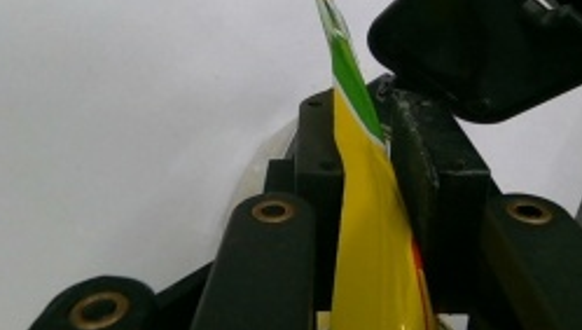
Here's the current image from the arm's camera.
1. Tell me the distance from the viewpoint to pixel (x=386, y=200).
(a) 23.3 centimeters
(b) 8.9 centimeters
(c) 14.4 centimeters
(b)
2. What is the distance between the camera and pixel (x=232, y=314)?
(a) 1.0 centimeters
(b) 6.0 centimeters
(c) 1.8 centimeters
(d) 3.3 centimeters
(b)
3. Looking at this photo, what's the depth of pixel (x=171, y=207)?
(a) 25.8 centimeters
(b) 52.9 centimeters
(a)
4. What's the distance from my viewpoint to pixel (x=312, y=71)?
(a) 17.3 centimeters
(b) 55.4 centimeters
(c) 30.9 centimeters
(c)
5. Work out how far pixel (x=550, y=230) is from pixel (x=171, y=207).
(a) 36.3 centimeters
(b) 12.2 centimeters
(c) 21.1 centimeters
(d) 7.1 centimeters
(c)
